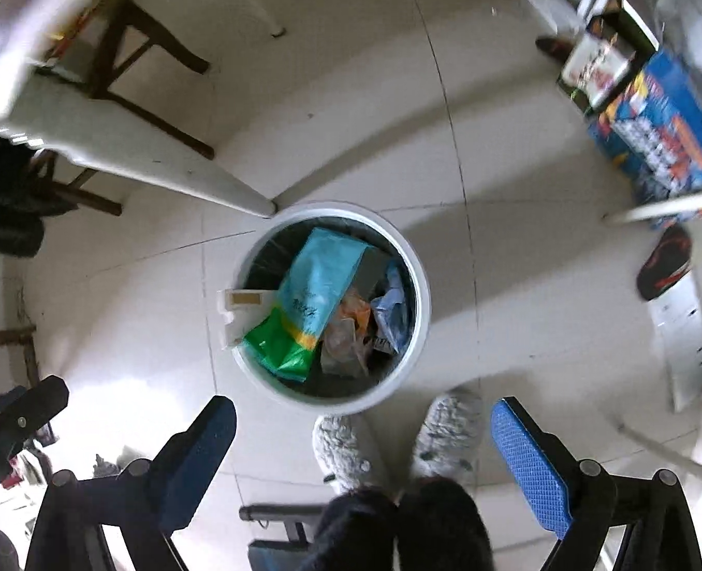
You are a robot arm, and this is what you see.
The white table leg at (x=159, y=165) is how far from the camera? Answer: roughly 31.6 cm
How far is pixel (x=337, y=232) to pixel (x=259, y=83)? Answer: roughly 59.2 cm
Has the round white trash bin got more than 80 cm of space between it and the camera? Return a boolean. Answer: false
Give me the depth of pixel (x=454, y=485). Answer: roughly 44.5 cm
